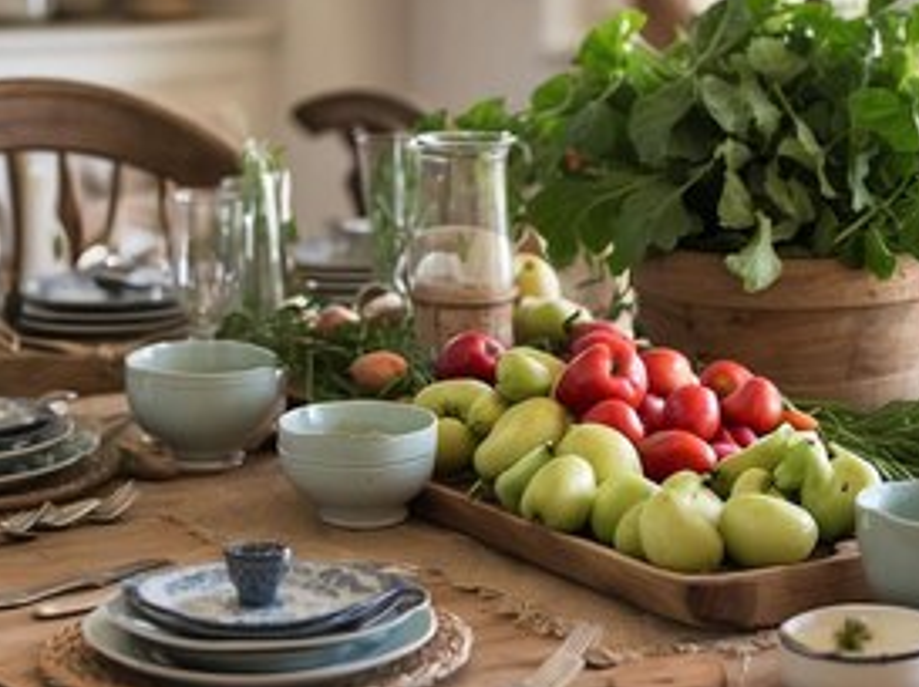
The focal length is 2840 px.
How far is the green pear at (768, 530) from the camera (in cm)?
192.8
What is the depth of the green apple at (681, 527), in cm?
193.1
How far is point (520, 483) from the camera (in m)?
2.11
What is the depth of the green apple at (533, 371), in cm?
219.7
